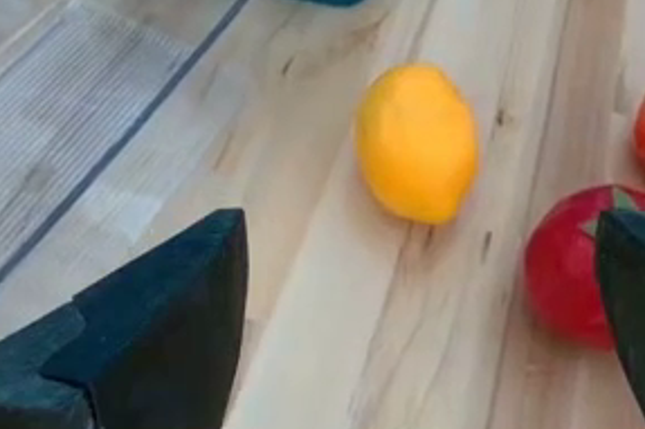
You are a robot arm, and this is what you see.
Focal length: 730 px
breadth of the yellow lemon at (416,142)	0.053 m
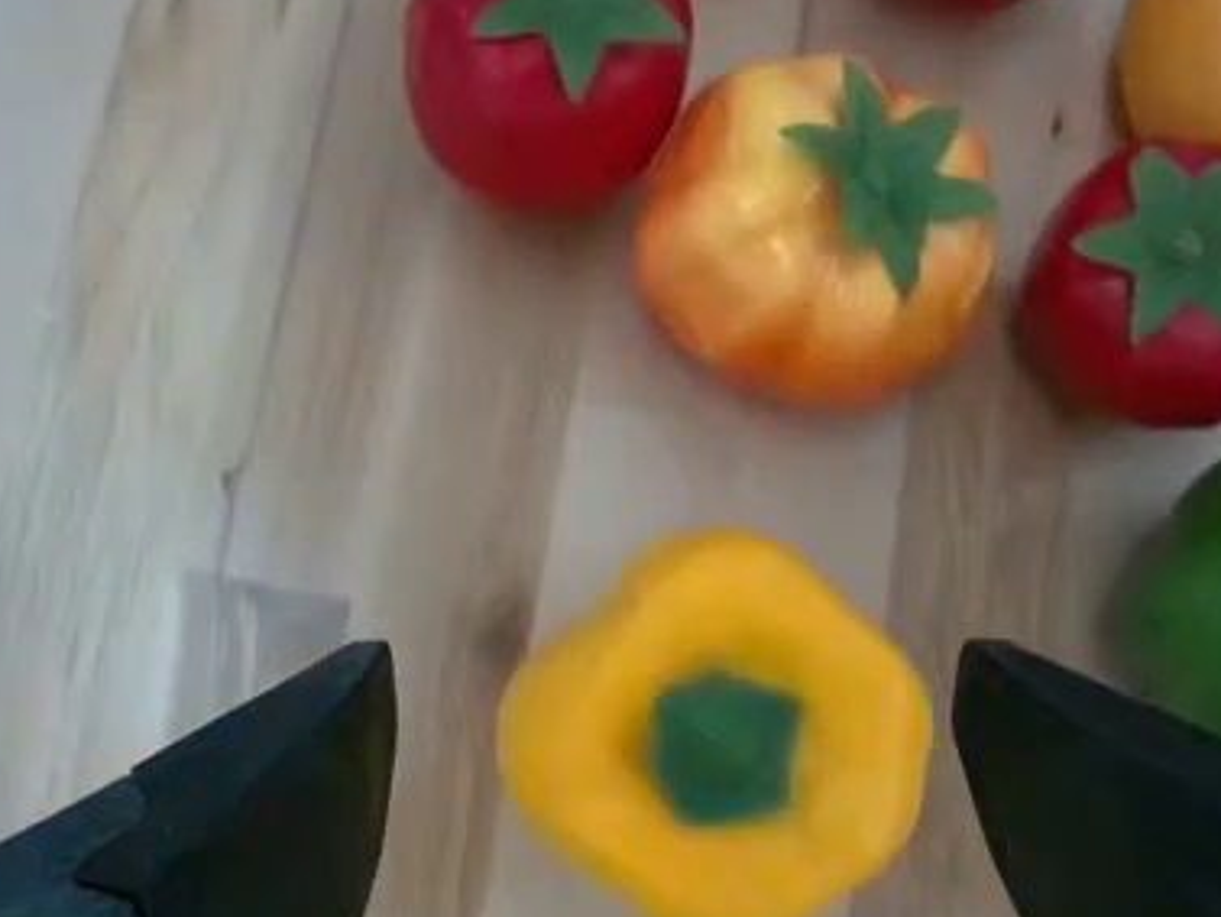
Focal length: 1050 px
breadth of the yellow pepper at (717,717)	0.066 m
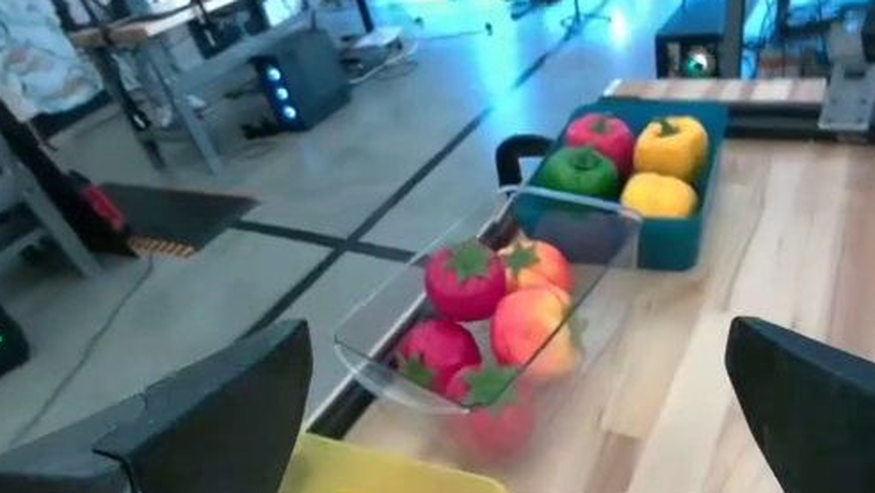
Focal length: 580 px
breadth of the red tomato at (466,283)	0.067 m
